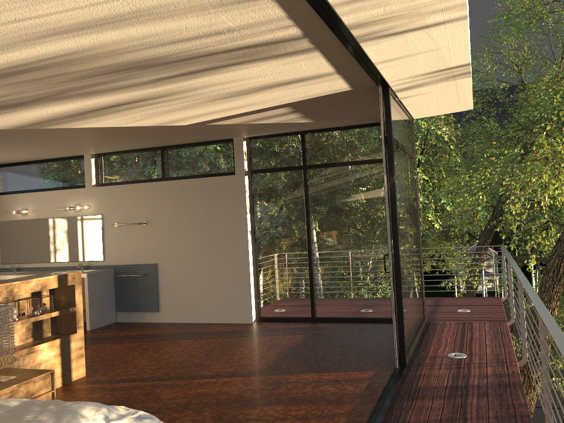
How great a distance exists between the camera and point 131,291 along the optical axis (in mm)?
7570

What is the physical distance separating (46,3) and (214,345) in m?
4.27

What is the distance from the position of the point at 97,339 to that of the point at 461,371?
4428mm

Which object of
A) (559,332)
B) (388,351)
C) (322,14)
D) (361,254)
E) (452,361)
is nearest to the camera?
(559,332)

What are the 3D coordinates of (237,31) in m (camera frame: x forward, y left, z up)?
(2.90, 0.25, 1.01)

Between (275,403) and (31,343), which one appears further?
(31,343)

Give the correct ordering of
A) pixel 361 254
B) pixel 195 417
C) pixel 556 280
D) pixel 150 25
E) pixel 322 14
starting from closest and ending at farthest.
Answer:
pixel 150 25, pixel 322 14, pixel 195 417, pixel 361 254, pixel 556 280

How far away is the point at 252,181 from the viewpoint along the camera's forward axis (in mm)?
7017

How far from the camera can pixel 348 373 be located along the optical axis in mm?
4448

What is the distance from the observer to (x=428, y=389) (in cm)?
390

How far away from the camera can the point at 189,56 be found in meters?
3.12

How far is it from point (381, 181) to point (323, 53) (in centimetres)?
312

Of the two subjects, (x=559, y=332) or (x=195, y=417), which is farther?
(x=195, y=417)

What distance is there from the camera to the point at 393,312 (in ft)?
14.7

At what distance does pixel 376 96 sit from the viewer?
4.93 m

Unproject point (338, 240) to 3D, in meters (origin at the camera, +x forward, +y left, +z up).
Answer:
(6.60, -0.72, -0.37)

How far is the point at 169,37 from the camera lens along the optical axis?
2.83 m

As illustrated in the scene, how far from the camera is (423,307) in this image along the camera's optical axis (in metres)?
6.06

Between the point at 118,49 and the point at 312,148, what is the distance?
4060 mm

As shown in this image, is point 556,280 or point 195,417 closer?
point 195,417

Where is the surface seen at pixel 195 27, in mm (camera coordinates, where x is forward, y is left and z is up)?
(2764, 456, 972)

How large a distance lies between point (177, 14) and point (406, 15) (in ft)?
4.66

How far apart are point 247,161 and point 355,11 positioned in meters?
4.22
